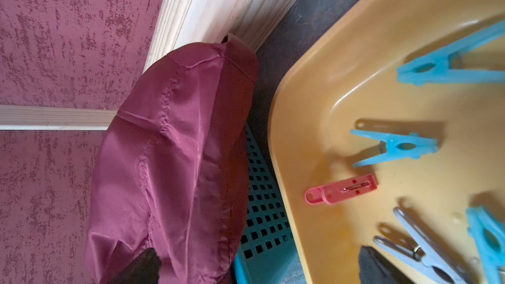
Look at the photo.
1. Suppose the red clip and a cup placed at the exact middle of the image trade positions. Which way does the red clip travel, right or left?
left
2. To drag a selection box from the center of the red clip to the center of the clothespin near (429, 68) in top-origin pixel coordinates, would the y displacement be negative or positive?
negative
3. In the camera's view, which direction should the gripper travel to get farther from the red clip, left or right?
left
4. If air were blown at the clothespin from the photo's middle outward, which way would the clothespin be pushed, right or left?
right
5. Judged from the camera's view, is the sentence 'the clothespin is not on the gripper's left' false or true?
true
